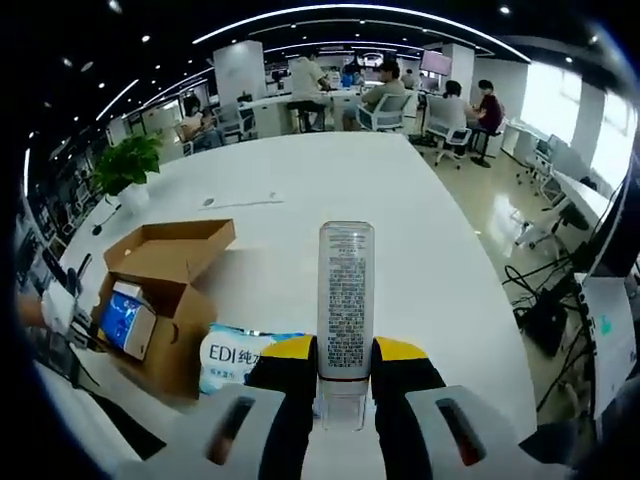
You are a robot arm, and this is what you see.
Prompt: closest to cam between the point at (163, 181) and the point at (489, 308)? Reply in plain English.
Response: It looks like the point at (489, 308) is nearer.

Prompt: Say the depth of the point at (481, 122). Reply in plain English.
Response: 216.1cm or so.

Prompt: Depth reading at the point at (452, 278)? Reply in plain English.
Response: Roughly 33.3cm.

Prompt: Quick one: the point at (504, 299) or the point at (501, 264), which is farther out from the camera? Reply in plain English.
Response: The farther one is the point at (501, 264).

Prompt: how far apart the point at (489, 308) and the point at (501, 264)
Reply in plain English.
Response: About 158.4cm, straight-line.

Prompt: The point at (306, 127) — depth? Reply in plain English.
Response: Its depth is about 249.8cm.

